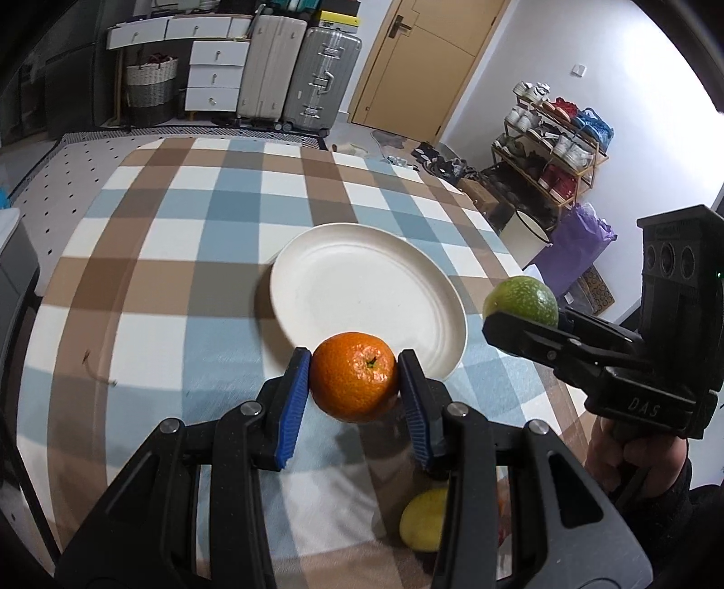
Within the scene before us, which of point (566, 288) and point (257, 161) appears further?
point (566, 288)

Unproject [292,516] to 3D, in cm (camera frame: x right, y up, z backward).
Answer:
(-4.7, -17.6, -15.3)

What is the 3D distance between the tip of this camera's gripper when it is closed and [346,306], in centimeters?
17.0

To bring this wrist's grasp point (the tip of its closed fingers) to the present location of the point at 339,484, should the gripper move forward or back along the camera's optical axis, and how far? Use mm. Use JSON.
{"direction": "forward", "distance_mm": 52}

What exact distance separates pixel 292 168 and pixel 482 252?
391 millimetres

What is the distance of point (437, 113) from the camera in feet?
8.06

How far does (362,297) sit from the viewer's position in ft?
1.04

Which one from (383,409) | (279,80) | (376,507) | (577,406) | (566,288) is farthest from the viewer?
(279,80)

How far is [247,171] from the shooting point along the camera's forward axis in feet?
1.36

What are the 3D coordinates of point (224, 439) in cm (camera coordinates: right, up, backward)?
(-3.5, -4.1, -6.0)

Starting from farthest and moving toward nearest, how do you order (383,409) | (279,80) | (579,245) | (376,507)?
(279,80), (579,245), (376,507), (383,409)

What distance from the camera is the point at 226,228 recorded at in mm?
319

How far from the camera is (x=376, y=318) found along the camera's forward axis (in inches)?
11.94

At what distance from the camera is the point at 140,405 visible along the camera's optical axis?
0.16 m

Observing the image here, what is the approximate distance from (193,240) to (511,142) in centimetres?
207.6

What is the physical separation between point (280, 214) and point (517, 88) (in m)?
2.12

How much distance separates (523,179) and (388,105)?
1509 mm

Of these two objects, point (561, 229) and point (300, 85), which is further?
point (300, 85)

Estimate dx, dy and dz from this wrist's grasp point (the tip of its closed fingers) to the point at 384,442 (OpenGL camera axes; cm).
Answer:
(2.7, -10.6, -8.9)

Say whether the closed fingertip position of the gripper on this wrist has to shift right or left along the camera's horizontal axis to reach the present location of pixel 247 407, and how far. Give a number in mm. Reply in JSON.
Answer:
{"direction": "left", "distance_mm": 32}

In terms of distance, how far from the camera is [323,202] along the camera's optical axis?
424mm

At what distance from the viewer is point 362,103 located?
7.477ft

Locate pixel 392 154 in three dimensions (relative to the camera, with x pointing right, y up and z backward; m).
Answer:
(0.309, 1.057, -2.084)

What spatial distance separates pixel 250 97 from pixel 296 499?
2.28 m

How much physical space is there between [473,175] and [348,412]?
2.36 metres

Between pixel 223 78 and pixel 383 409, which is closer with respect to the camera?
pixel 383 409

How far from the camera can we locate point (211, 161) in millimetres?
405
